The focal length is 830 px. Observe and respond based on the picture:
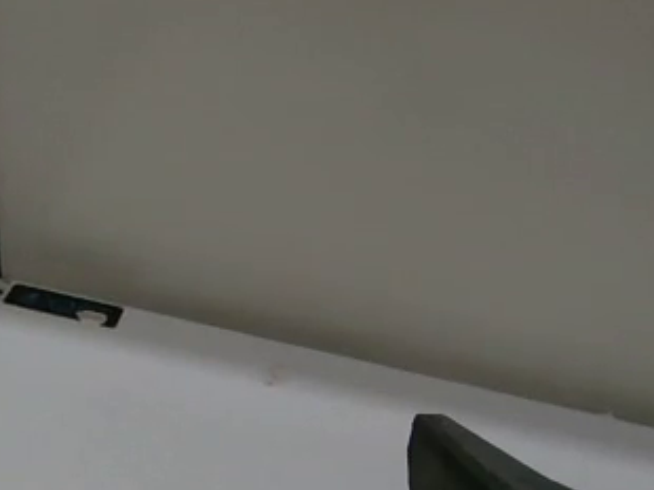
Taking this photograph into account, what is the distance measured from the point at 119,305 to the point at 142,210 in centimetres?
10.2

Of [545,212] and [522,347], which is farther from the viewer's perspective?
[522,347]

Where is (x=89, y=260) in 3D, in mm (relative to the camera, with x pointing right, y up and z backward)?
(-221, -14, -753)

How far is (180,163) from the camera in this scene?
0.70m

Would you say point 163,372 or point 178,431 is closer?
point 178,431

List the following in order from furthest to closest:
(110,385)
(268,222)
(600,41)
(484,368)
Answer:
1. (484,368)
2. (268,222)
3. (110,385)
4. (600,41)

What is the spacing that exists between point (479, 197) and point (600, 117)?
103 millimetres

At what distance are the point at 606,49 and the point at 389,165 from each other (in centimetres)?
17.1

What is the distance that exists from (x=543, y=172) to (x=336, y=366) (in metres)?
0.24

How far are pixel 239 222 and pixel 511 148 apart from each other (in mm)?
227

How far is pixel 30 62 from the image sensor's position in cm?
66.0

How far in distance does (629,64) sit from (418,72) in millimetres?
144

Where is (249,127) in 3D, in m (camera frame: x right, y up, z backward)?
(-0.063, 0.093, -0.676)

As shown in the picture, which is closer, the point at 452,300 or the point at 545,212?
the point at 545,212

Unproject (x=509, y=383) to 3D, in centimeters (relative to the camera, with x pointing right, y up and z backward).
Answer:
(16.6, -12.9, -78.6)

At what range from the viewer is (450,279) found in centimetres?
73.3

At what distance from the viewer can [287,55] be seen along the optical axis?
645 millimetres

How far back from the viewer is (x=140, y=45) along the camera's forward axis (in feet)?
2.12

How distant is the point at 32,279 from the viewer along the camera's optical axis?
2.522ft

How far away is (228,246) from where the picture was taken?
0.73 meters

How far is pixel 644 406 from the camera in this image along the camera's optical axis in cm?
78.6

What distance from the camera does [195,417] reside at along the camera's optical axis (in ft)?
2.17

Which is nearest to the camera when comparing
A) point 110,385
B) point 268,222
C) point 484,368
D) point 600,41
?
point 600,41
